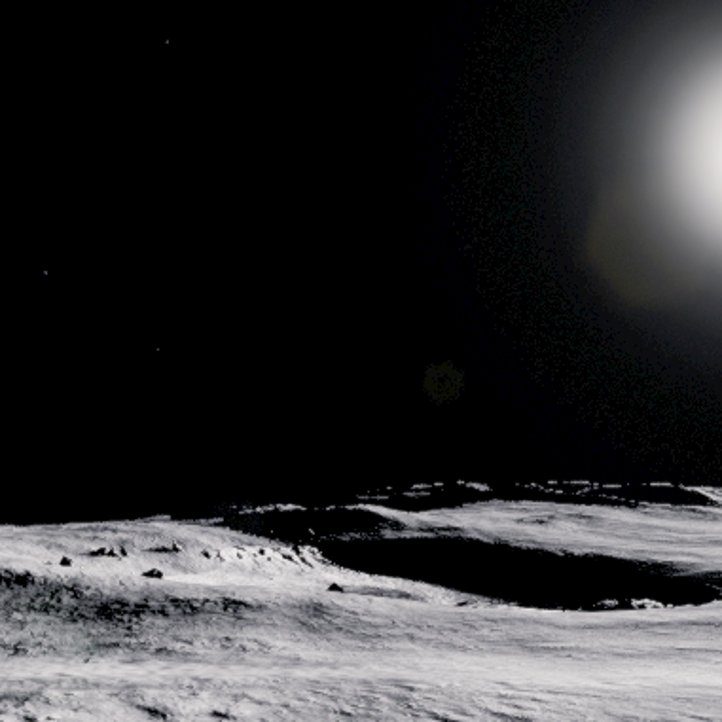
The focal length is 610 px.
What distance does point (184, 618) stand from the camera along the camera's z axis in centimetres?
5535

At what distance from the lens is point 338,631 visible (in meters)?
50.3

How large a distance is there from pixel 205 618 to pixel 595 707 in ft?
149

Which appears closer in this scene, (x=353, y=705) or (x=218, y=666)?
(x=353, y=705)

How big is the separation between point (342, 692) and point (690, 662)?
24567 mm

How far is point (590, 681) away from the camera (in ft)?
80.9

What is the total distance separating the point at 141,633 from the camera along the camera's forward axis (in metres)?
49.7

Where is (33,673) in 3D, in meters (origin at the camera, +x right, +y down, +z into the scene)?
(-17.17, 16.65, 29.37)

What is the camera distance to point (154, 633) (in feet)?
163

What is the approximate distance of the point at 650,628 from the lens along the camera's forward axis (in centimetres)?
4911

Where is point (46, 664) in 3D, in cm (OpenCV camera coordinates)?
(-2050, 2010, 3663)

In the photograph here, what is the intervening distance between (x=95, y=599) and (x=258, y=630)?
26612mm

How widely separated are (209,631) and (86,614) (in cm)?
1783

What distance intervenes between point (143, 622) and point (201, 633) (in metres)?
8.84

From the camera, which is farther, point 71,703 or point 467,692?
point 467,692

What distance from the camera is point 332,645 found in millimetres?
45016

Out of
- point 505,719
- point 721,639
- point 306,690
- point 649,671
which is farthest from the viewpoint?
point 721,639

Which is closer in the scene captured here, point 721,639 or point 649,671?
point 649,671

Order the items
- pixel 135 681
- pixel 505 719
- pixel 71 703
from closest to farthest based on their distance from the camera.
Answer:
pixel 505 719 → pixel 71 703 → pixel 135 681

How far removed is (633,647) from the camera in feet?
133

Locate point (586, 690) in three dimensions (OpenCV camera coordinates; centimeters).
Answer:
(863, 1285, 2166)

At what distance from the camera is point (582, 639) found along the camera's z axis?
44522 millimetres

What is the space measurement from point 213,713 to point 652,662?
92.3 feet
